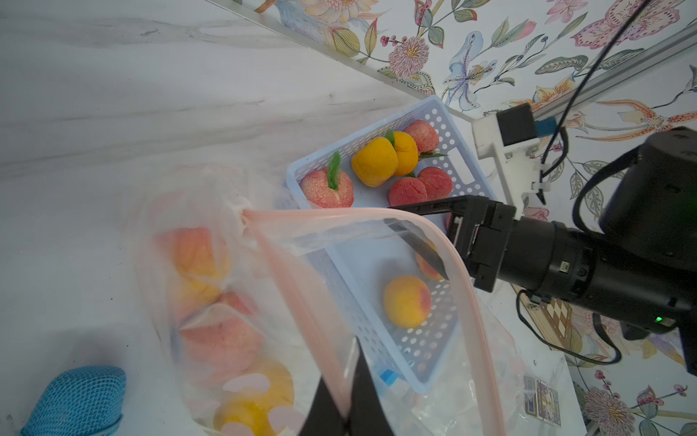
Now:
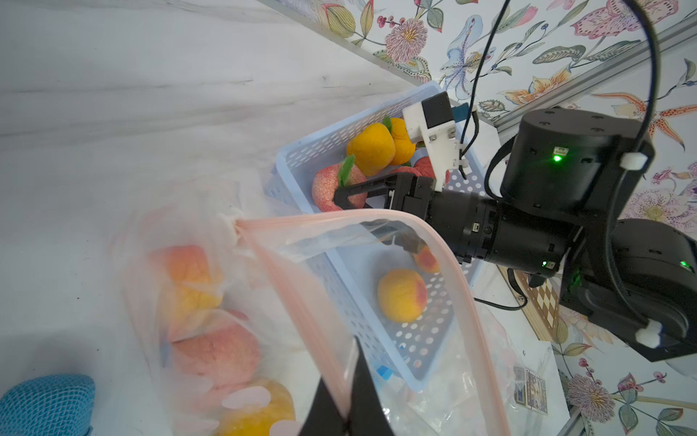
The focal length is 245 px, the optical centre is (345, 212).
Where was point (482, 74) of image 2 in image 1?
[485, 86]
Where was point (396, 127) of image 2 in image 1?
[400, 140]
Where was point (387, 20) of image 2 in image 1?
[389, 39]
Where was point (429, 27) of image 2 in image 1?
[431, 44]
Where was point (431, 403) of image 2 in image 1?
[437, 409]
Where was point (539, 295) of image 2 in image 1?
[549, 304]
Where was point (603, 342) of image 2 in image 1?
[620, 352]
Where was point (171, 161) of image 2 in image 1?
[192, 176]
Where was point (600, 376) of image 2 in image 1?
[618, 389]
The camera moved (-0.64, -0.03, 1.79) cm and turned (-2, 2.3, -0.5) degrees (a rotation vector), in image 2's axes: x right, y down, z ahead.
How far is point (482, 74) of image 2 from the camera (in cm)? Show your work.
Same point in image 1: (485, 86)
Lens distortion: small, but non-square pixels can throw off triangulation
Estimated depth ~ 60.1 cm
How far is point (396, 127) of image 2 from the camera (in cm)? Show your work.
Same point in image 1: (400, 140)
Lens distortion: small
Corrected for the turn = (400, 140) rotated by (2, -2.3, 0.5) degrees = (391, 132)
Shift in x = 391 - 396 = -5 px, too small to triangulate
Estimated depth ~ 34.5 cm
